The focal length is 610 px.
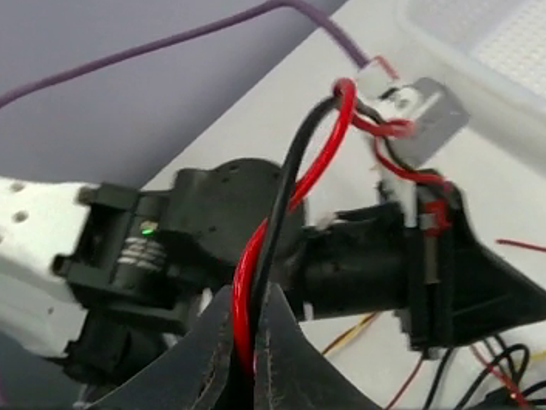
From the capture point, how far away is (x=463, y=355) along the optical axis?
1.747ft

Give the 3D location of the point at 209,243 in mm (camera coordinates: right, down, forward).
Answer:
(-29, 18, 283)

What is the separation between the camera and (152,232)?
353 millimetres

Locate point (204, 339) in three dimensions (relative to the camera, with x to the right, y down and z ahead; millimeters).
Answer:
(-12, 23, 105)

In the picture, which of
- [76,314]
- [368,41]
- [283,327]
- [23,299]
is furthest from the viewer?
[368,41]

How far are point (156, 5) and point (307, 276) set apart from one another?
1.767ft

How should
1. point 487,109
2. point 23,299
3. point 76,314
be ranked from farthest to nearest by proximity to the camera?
point 487,109 > point 76,314 > point 23,299

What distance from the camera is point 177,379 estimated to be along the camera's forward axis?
0.087 metres

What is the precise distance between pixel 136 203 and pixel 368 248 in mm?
139

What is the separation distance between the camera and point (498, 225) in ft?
1.890

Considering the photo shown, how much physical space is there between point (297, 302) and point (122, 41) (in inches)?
21.33

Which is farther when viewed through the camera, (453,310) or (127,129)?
(127,129)

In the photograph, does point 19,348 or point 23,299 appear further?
point 19,348

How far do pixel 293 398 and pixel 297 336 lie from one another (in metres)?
0.028

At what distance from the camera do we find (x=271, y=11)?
33.24 inches

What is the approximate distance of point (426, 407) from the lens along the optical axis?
1.702 feet

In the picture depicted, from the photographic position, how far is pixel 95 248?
0.358 m

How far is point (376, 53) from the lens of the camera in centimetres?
76.4

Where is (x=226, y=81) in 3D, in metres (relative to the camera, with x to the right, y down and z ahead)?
(-0.066, -0.176, 0.875)

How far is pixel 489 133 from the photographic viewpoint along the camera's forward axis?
63.0cm

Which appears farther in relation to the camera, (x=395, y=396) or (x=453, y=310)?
(x=395, y=396)

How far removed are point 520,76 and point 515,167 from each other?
11.0cm

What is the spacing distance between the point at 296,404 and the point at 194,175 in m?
0.229
